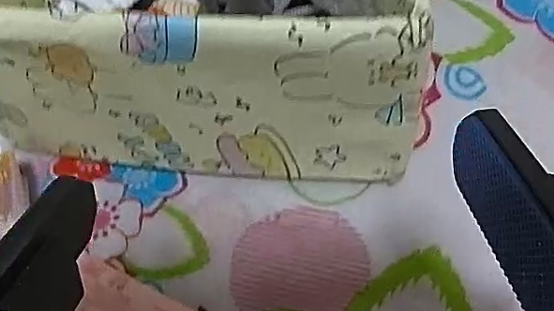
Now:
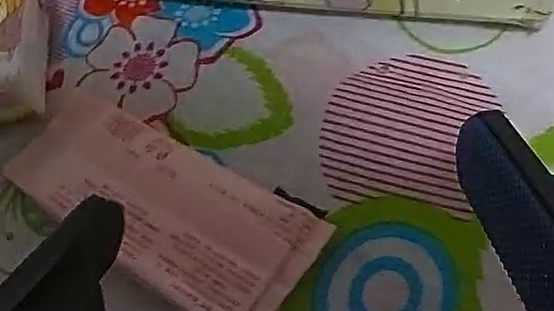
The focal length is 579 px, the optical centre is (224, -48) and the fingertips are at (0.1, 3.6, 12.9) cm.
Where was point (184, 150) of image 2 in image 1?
[135, 282]
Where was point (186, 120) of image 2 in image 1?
[134, 260]
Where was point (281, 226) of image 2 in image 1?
out of view
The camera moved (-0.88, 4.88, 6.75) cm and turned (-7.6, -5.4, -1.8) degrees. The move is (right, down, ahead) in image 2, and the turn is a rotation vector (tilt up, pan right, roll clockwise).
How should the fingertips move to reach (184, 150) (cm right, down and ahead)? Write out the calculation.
Same point in image 1: (135, 282)
Lens distortion: too large to triangulate
Estimated depth ~ 15.3 cm
Right of the camera ~ -1.1 cm
Down from the camera ~ 5.4 cm
Offset = (right, down, depth) - fingertips = (-1.1, 5.4, 15.3) - (0.1, 3.6, 12.9) = (-1.2, 1.8, 2.4) cm
Is that point where the fingertips would close? no
